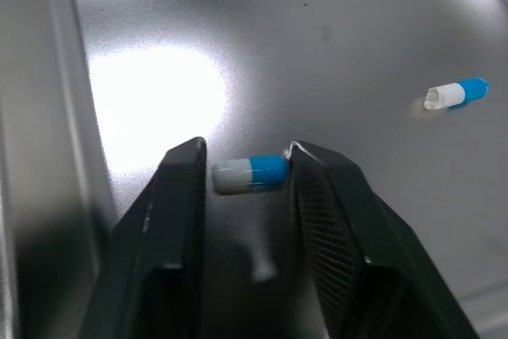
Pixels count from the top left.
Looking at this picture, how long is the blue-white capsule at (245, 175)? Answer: 2.2cm
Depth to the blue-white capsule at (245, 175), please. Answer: 9.9cm
